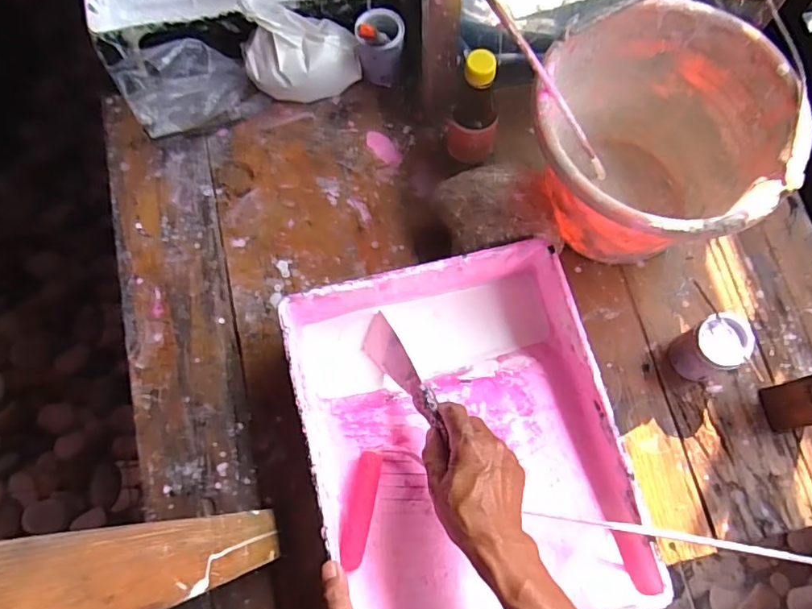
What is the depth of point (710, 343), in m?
0.522
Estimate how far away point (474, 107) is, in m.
0.556
